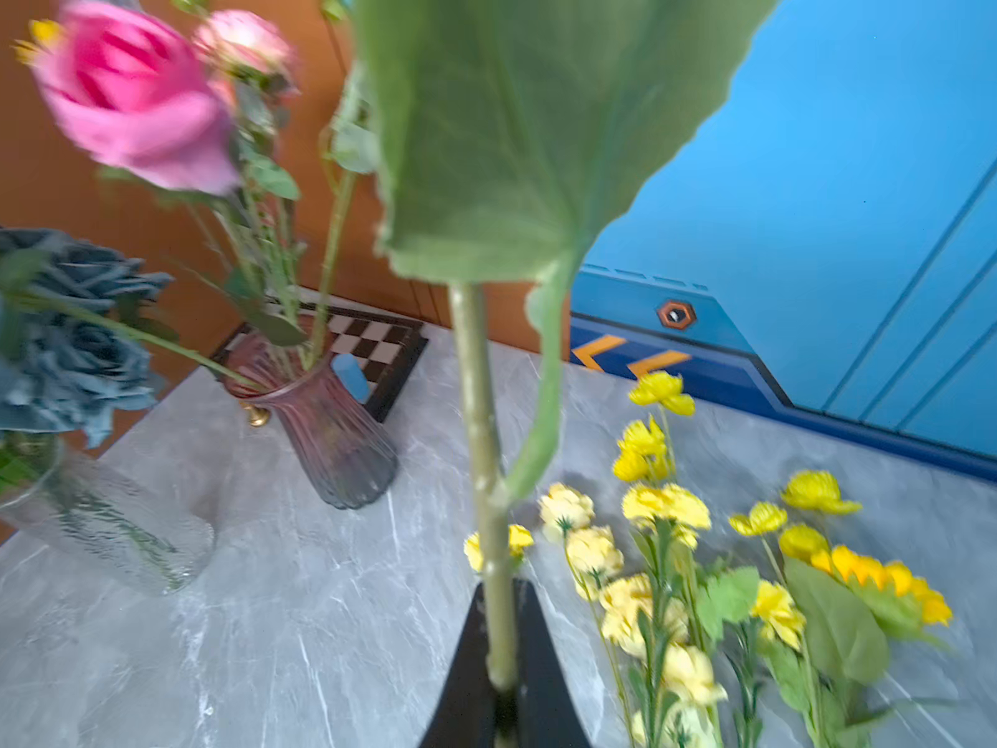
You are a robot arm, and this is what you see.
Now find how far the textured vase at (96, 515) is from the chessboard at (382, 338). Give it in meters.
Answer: 0.36 meters
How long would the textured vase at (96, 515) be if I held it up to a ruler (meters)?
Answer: 0.19 meters
